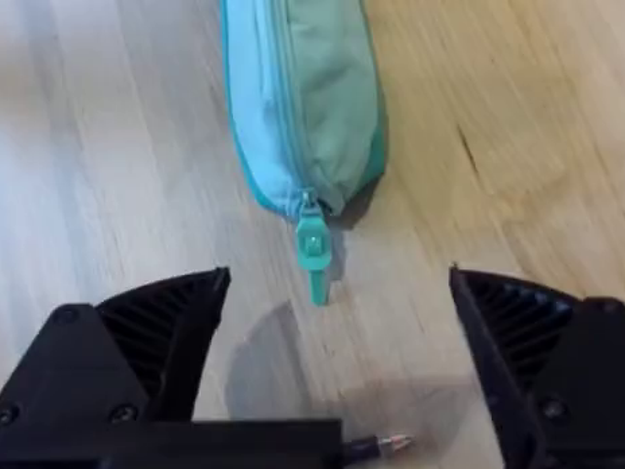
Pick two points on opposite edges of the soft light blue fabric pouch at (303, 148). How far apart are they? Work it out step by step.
True span ≈ 8.0 cm
Opposite edges: (239, 154), (384, 142)
Span in the image = √((384 − 239)² + (154 − 142)²) = 145 px
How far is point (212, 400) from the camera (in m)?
0.280
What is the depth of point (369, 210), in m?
0.288
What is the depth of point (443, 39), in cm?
30.3
